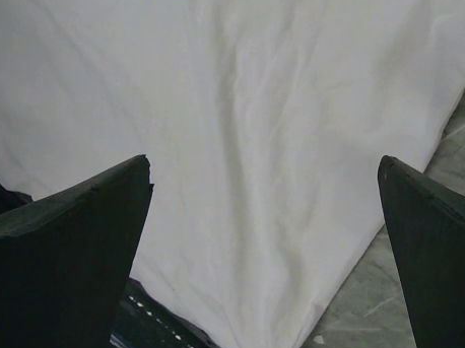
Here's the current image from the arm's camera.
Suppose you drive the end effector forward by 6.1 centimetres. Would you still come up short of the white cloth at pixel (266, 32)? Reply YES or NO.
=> YES
